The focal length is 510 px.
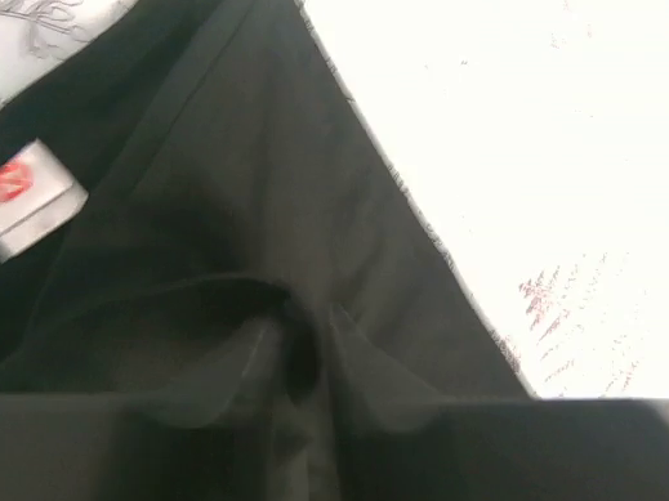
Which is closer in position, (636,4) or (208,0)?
(208,0)

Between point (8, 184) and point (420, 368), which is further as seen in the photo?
point (420, 368)

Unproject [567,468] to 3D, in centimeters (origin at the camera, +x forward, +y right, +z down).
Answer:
(3.2, 1.5, 1.4)

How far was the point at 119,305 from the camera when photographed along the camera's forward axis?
17.5 centimetres

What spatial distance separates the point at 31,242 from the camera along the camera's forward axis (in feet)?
0.521

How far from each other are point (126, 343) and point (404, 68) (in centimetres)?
14.9

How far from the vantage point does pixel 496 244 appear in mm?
254

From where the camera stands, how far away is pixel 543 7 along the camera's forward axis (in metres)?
0.219

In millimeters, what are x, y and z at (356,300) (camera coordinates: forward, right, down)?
(225, 9, 22)

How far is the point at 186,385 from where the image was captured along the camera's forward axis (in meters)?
0.085

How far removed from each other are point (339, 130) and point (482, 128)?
7.2 cm

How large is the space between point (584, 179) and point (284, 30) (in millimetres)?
178

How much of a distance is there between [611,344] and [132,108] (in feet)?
1.027

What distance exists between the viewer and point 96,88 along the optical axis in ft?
0.499

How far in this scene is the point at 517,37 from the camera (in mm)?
219

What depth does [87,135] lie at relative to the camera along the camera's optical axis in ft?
0.510

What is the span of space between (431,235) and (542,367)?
0.433ft

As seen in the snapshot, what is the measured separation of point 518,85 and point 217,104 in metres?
0.136

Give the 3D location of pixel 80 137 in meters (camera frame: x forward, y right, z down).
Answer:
(0.155, -0.080, -0.036)

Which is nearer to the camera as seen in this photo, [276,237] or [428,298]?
[276,237]

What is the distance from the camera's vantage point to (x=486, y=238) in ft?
0.821

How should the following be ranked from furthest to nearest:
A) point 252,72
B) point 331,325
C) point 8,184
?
point 252,72 > point 8,184 > point 331,325

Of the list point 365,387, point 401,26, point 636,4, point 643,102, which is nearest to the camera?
point 365,387
